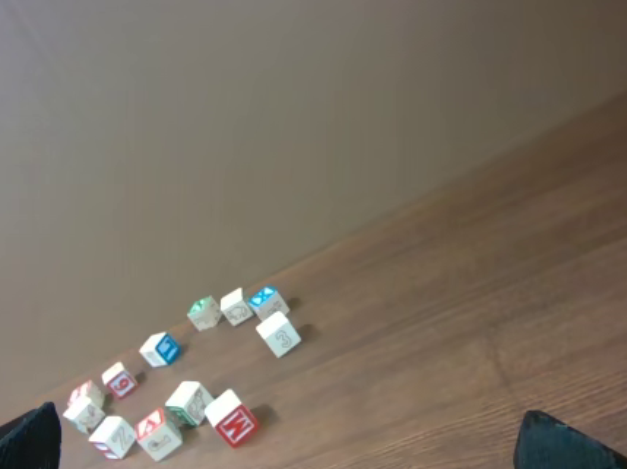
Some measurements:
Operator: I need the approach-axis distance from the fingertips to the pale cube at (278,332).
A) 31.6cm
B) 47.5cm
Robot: A)
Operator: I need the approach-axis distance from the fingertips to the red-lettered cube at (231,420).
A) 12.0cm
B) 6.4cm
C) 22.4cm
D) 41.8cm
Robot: C)
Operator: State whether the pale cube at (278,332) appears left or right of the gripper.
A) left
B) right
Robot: A)
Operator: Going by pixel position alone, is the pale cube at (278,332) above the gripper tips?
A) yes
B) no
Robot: A)
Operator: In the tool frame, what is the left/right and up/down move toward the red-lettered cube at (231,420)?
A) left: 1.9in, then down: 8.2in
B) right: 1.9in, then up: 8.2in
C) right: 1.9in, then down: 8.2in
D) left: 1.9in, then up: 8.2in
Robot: A)
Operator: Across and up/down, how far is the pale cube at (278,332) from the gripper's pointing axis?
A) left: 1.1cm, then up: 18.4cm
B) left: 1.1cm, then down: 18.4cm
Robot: B)
